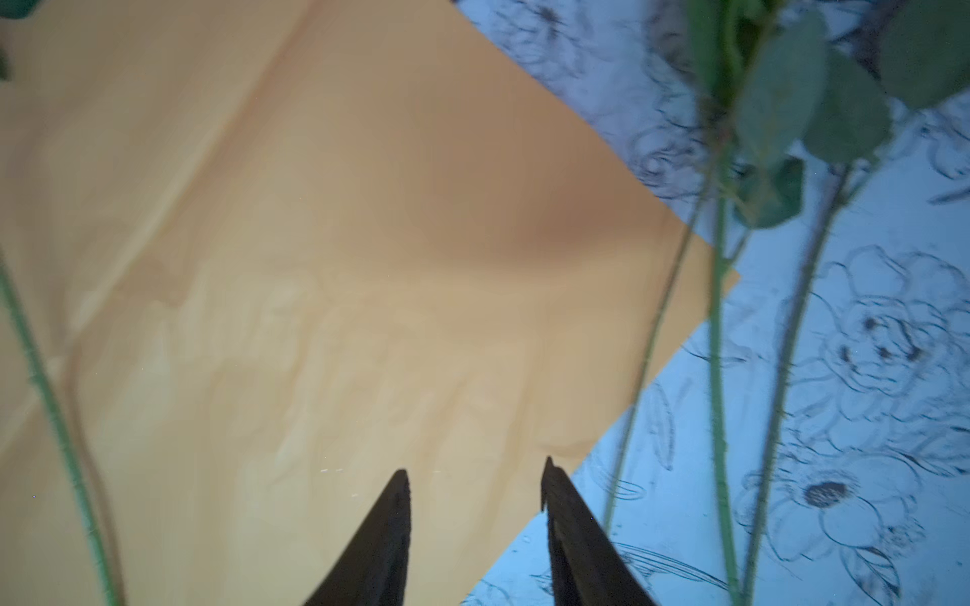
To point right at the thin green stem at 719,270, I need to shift 13.5 cm to the right and 1.5 cm up.
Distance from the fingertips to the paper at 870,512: 25.5 cm.
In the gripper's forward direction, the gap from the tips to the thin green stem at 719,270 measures 10.8 cm.
